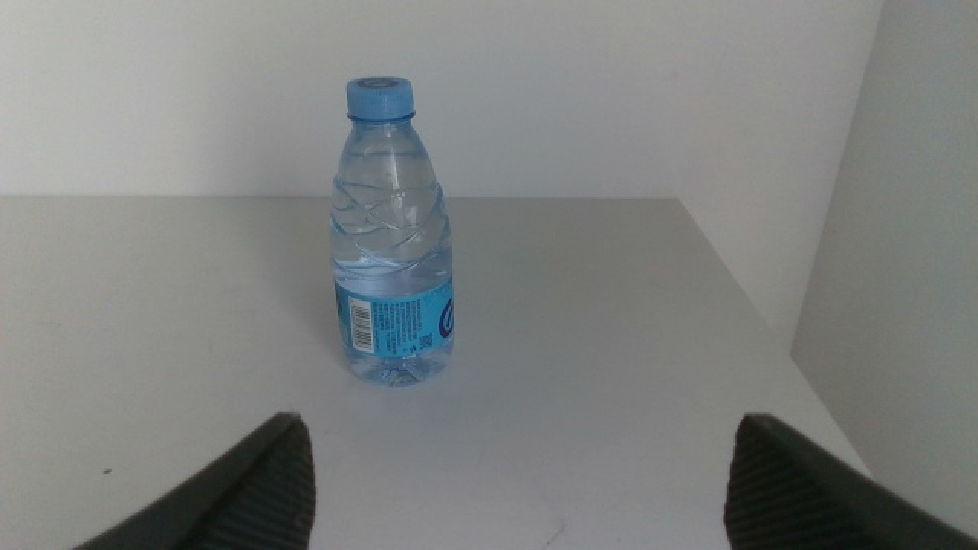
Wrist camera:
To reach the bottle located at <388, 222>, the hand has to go left.
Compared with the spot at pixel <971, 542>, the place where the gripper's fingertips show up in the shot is higher.
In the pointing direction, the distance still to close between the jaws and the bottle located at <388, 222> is 238 millimeters.
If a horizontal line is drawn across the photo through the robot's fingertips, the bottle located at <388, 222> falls above it.
